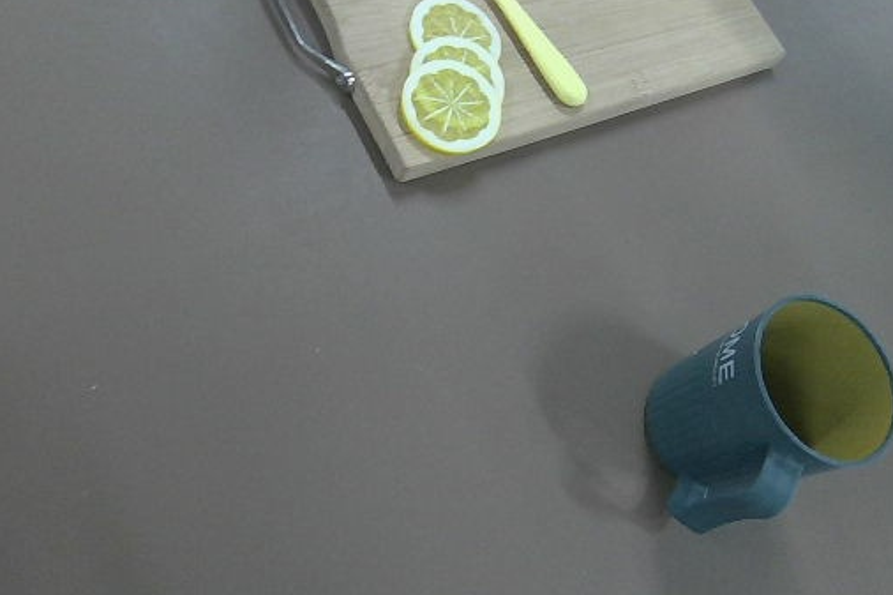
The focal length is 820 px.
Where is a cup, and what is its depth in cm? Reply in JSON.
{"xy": [789, 398], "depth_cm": 44.5}
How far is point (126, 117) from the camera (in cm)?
41.5
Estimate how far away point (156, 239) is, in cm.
39.6
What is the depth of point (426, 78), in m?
0.456
